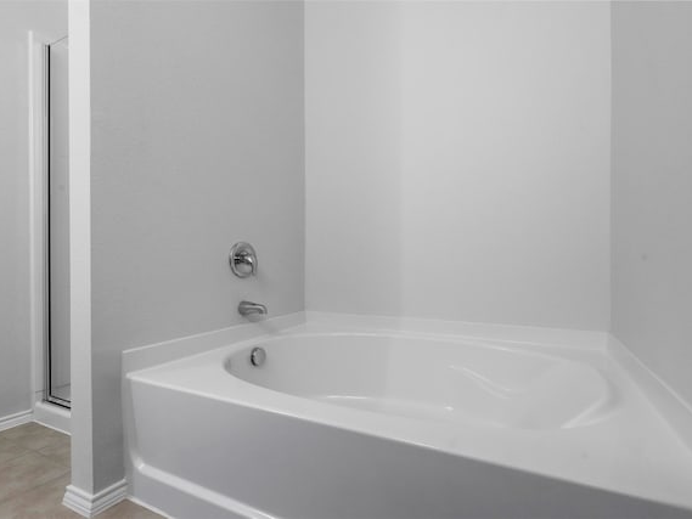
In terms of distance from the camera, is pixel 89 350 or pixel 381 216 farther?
pixel 381 216

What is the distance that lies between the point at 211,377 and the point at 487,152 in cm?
147

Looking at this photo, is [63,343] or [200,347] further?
[63,343]

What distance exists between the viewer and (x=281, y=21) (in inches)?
82.2

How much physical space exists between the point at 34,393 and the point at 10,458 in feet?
1.58

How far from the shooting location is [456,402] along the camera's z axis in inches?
67.8

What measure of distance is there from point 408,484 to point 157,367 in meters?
1.00

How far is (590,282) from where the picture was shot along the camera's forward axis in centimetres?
161

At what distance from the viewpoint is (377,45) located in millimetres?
2045

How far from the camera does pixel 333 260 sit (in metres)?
2.19

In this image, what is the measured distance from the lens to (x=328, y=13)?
2.19 m

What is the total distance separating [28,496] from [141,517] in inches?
17.8

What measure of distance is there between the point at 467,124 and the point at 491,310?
2.85 ft

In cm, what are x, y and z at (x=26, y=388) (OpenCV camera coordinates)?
(-161, 65, 203)

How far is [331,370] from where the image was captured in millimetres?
1938

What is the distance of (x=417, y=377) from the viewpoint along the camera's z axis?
1816mm

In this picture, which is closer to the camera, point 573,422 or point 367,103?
point 573,422

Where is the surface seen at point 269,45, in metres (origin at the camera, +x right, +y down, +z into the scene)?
(-0.39, -1.08, 2.01)

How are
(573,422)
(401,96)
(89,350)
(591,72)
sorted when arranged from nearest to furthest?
(573,422) < (89,350) < (591,72) < (401,96)

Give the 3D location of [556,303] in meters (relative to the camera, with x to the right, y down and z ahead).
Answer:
(0.90, 0.19, 1.66)

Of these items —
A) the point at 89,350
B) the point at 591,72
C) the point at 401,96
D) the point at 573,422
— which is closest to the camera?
the point at 573,422

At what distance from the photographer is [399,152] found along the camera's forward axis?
6.55 feet

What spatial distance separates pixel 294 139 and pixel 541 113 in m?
1.23
